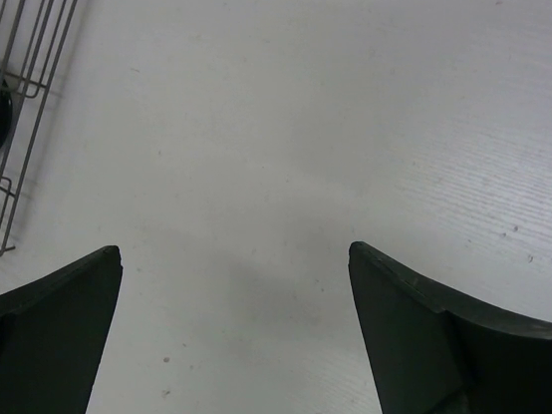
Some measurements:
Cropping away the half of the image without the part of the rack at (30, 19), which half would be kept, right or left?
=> Left
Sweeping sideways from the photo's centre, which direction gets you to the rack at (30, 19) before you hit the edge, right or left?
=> Left
